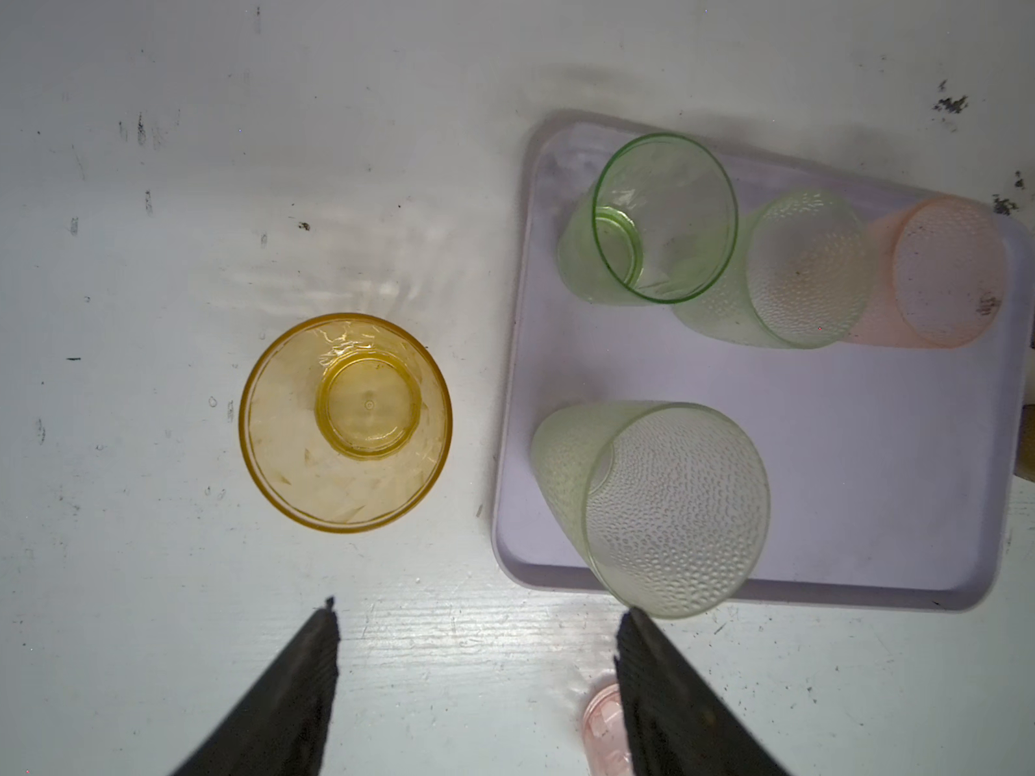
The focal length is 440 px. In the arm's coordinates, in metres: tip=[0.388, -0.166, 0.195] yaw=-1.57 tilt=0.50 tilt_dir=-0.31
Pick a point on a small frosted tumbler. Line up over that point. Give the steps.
Small frosted tumbler: pixel (623, 512)
Where the gripper would land: (424, 470)
Error right in the image ≈ 0.071 m
Error up in the image ≈ 0.002 m
Image right, in the arm's axes = (cos(yaw), sin(yaw)) = (cos(-1.57), sin(-1.57)) = (0.001, -1.000)
Image up, in the arm's axes = (-sin(yaw), cos(yaw)) = (1.000, 0.001)
Move = error right × image right + error up × image up = 0.071 × (0.001, -1.000) + 0.002 × (1.000, 0.001) = (0.002, -0.071) m
Target = tip + move = (0.388, -0.166) + (0.002, -0.071) = (0.390, -0.237) m
Length of the move = √(0.002² + (-0.071)²) = 0.071 m
Lined up to begin with (within 0.02 m)? 0.071 ≥ 0.02, so no
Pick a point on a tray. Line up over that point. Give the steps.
Tray: pixel (883, 431)
Where the gripper would land: (424, 470)
Error right in the image ≈ 0.327 m
Error up in the image ≈ 0.016 m
Image right, in the arm's axes = (cos(yaw), sin(yaw)) = (cos(-1.57), sin(-1.57)) = (0.001, -1.000)
Image up, in the arm's axes = (-sin(yaw), cos(yaw)) = (1.000, 0.001)
Move = error right × image right + error up × image up = 0.327 × (0.001, -1.000) + 0.016 × (1.000, 0.001) = (0.016, -0.327) m
Target = tip + move = (0.388, -0.166) + (0.016, -0.327) = (0.404, -0.493) m
Length of the move = √(0.016² + (-0.327)²) = 0.327 m
Lined up to begin with (within 0.02 m)? 0.327 ≥ 0.02, so no
